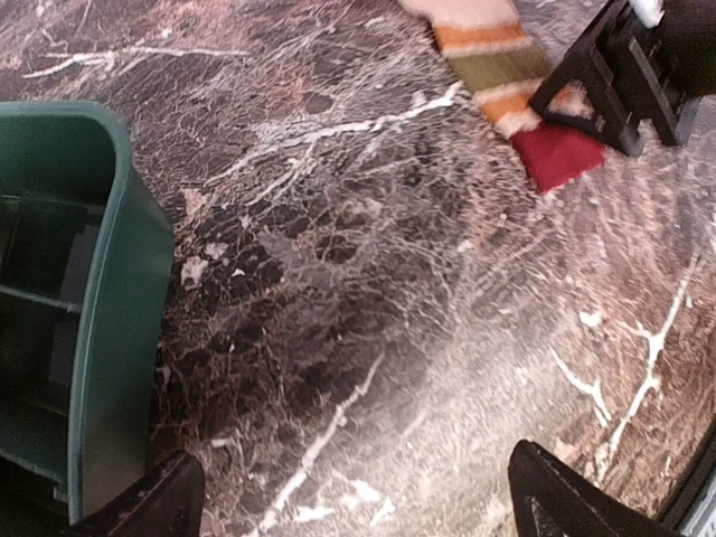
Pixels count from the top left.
Prompt: Pick the sock near (483,41) as your reference: is the green compartment tray near (87,239) to the left or to the right in the frame? Return JSON.
Response: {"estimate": "left"}

Prompt: To widen the gap from the sock near (483,41), which vertical direction should the gripper move in the picture? Return JSON.
Response: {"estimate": "down"}

Prompt: To reach the sock near (483,41) in this image, which way should the green compartment tray near (87,239) go vertically? Return JSON.
Response: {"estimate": "up"}

Prompt: Would the fingertips undershoot the level of the sock near (483,41) were the gripper moved 80 millimeters forward along its axis? Return JSON.
Response: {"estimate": true}

